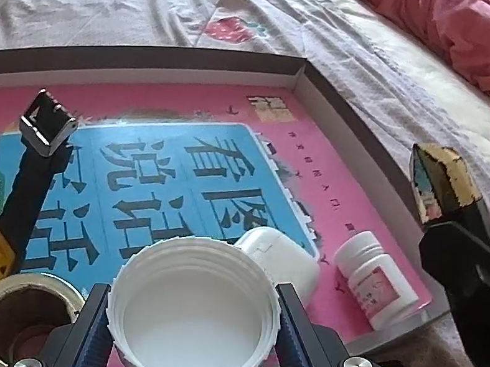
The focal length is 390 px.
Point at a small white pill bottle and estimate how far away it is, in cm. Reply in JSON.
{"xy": [375, 281], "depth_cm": 16.7}
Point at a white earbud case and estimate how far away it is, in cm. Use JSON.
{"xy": [281, 259], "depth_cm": 16.7}
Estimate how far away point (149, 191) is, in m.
0.20
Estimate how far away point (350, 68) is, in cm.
39.5
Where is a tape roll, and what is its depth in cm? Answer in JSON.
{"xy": [20, 318], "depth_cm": 12.8}
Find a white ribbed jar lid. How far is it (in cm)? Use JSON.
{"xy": [192, 318], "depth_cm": 11.3}
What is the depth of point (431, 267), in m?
0.11
